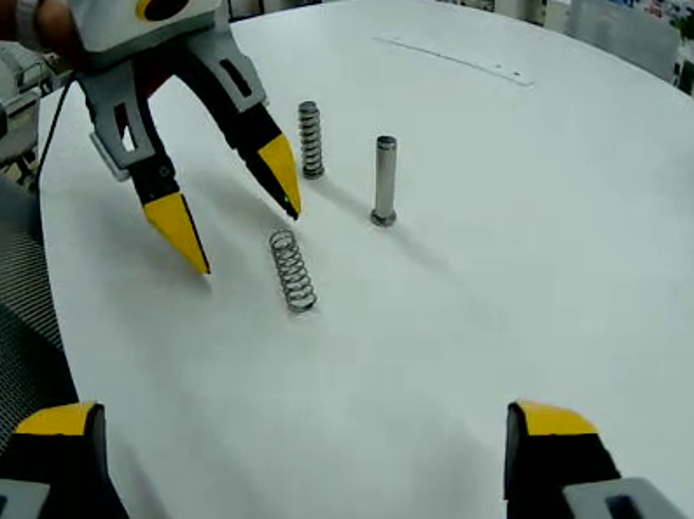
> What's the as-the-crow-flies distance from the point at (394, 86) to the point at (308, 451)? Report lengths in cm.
40.2 centimetres.
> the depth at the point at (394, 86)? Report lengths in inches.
16.2 inches.
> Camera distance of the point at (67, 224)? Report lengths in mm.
248 millimetres.
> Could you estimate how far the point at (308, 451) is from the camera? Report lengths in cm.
14.5 centimetres.
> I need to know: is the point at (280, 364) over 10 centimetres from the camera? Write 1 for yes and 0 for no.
1
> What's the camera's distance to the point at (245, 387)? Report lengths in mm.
166 millimetres.
